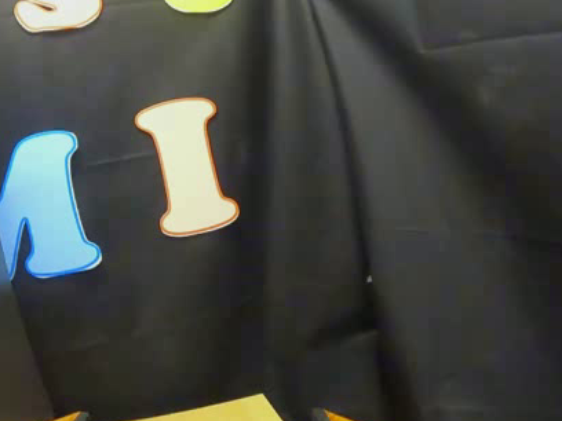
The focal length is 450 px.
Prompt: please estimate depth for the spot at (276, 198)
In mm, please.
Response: approximately 883 mm

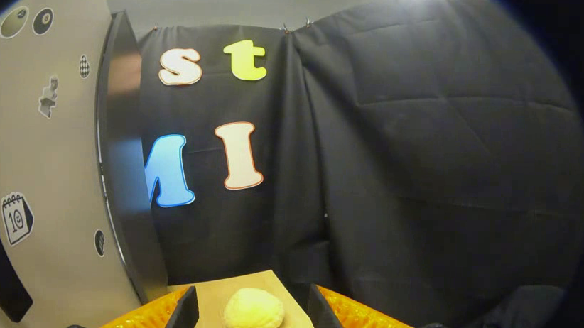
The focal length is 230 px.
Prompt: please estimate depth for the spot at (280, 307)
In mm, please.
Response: approximately 416 mm

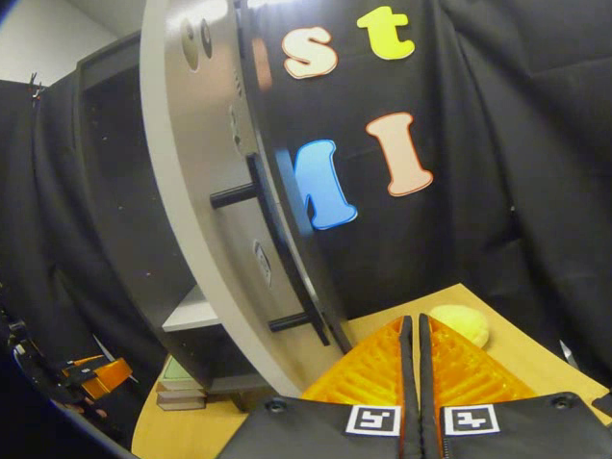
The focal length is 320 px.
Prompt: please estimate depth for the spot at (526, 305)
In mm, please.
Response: approximately 730 mm

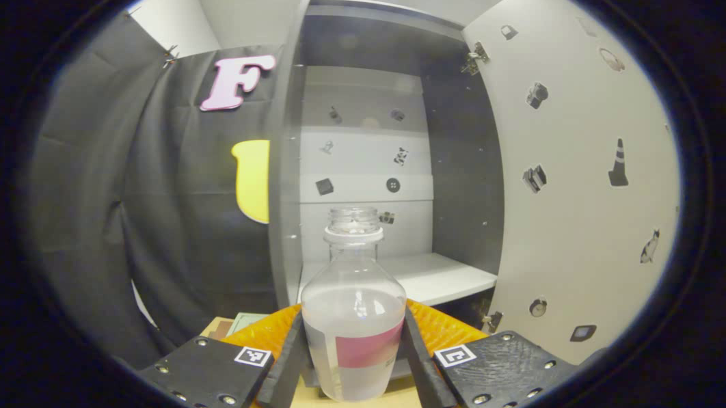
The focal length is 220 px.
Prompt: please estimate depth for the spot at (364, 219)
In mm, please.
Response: approximately 114 mm

